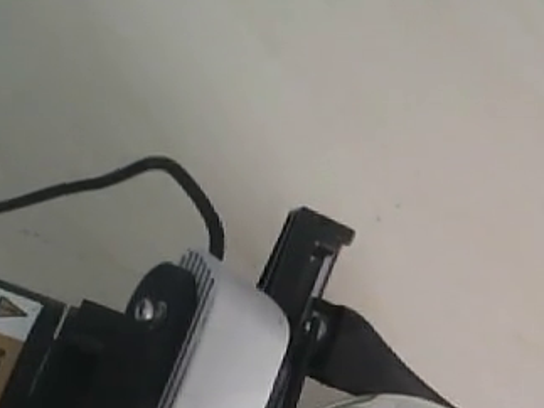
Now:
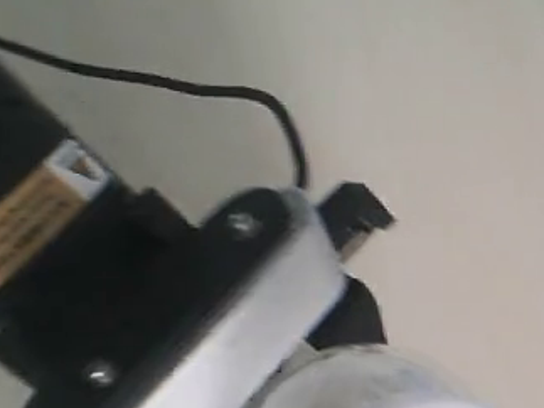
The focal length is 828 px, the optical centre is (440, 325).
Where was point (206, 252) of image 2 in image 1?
[129, 354]
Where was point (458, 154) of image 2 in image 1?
[417, 130]
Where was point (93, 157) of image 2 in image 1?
[17, 292]
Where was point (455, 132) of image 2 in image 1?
[406, 110]
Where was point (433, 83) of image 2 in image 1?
[366, 70]
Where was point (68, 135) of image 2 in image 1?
out of view
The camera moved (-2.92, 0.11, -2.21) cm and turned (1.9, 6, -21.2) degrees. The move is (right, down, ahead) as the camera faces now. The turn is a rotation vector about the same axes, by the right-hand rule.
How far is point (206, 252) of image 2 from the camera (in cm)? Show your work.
Match in image 1: (129, 354)
Lens distortion: small
Corrected for the turn = (129, 354) rotated by (-1.9, -6, 21.2) degrees = (34, 247)
Disparity in x = 34 - 206 = -172 px
Pixels from centre = 34 - 440 = -406 px
Depth = (focal length * move right - pixels from centre * move ahead) / disparity = (828 * (-2.92) - (-406) * (-2.21)) / (-172) = (-2417.76 - 897.26) / (-172) = -3315.02 / (-172) = 19.3 cm
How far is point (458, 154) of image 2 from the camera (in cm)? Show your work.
Match in image 1: (417, 130)
Lens distortion: small
Corrected for the turn = (417, 130) rotated by (-1.9, -6, 21.2) degrees = (399, 147)
Disparity in x = 399 - 458 = -59 px
Pixels from centre = 399 - 440 = -41 px
Depth = (focal length * move right - pixels from centre * move ahead) / disparity = (828 * (-2.92) - (-41) * (-2.21)) / (-59) = (-2417.76 - 90.61) / (-59) = -2508.37 / (-59) = 42.5 cm
